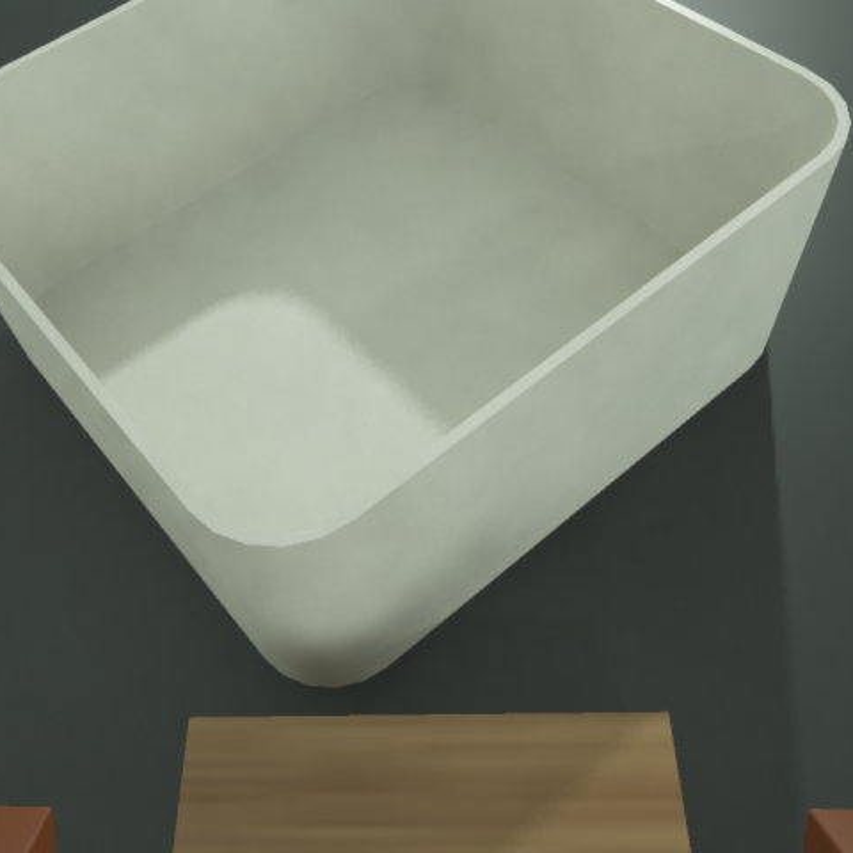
right shift needed to reach pixel 800,656? (Y/N)
Y
What left/right and up/down correction puts the bin at 381,272 dead ahead of the jaws? I need it in cm. Round it. Leave out the unit. Use signs: + is right and up.
0, 6
Fingertips to pixel 169,599: how far? I need it in cm. Round it. Leave out the unit.
13
I'm aiming for pixel 233,247: left or right from here?
left
Going 50 cm along the direction the fingers point: short of the bin at 381,272 still? (Y/N)
N
How far apart are the fingertips and the block at 432,784? I need it in cm. Round it. Leave out the unit.
6
